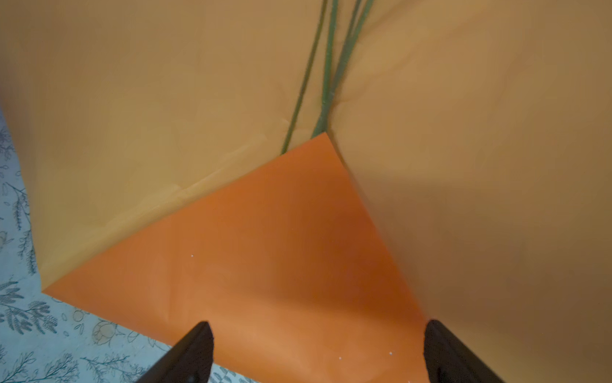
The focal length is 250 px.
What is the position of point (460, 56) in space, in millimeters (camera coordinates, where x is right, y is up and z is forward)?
(129, 104, 198)

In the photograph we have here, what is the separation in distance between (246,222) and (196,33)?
0.572ft

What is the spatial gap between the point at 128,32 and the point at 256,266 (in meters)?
0.24

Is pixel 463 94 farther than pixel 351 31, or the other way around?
pixel 351 31

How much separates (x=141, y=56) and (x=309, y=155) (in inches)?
7.34

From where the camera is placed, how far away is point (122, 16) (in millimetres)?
252

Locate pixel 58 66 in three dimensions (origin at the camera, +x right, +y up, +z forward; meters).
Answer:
(-0.235, 0.111, 0.250)

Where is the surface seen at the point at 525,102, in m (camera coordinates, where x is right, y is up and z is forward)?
(0.172, 0.065, 0.185)

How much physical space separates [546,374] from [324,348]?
14.8 cm

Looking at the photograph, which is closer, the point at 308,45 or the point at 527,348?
the point at 527,348

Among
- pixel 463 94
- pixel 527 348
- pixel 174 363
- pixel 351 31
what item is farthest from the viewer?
pixel 351 31

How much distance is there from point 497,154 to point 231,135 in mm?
213

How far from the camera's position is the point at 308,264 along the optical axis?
184mm

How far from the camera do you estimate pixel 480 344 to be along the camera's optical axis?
16.1 cm

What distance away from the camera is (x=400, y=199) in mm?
186

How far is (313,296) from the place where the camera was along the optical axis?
18.1cm

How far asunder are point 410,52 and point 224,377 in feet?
0.92

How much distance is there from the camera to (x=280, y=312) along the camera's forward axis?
7.23 inches

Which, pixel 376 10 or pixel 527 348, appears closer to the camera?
pixel 527 348

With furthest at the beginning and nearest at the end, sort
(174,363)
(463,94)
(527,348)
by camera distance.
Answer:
(463,94) > (527,348) > (174,363)

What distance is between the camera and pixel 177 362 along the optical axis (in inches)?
2.92

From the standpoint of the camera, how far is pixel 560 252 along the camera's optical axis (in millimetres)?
164

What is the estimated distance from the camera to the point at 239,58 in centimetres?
22.6
